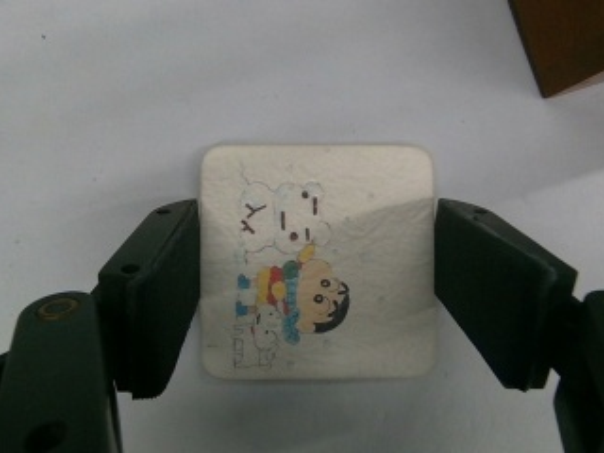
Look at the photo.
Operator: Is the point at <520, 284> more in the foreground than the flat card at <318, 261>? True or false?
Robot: True.
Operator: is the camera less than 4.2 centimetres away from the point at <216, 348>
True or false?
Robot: False.
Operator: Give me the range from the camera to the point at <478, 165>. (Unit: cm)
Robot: 10.9 centimetres.
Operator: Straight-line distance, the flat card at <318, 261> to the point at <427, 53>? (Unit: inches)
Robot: 2.4 inches.
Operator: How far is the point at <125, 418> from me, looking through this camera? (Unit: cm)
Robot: 10.3 centimetres.
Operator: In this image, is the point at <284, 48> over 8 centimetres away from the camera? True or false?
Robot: True.
